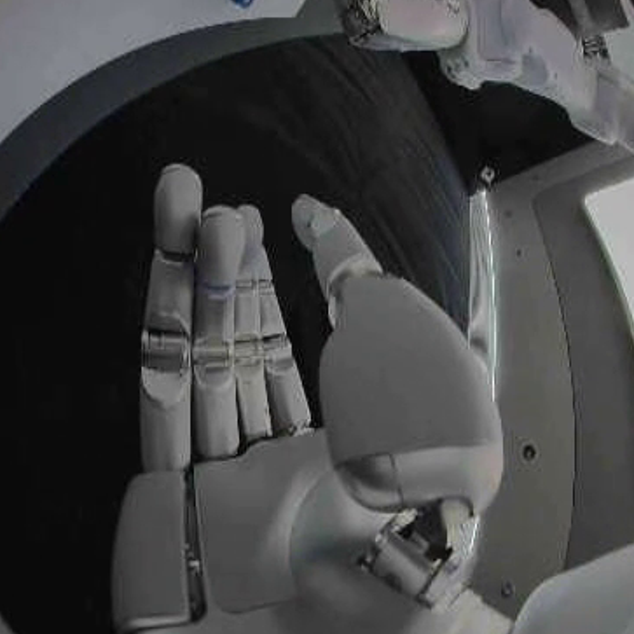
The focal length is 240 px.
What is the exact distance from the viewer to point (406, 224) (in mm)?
1242

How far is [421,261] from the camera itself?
4.342ft

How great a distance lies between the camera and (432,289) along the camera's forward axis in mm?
1373

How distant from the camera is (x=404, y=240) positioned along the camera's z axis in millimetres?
1203

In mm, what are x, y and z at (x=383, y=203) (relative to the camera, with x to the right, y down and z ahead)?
(335, -452, 1103)

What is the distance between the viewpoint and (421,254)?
1.334 meters

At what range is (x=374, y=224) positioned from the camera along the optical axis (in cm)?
103.0

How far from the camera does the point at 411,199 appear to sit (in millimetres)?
1326

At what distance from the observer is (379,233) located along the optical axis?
1047 millimetres

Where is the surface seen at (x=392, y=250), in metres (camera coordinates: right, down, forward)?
(0.369, -0.257, 1.103)

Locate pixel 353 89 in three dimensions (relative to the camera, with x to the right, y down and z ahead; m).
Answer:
(0.211, -1.006, 1.063)

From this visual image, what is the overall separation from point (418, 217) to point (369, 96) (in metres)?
0.678

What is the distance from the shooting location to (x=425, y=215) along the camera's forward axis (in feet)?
4.741
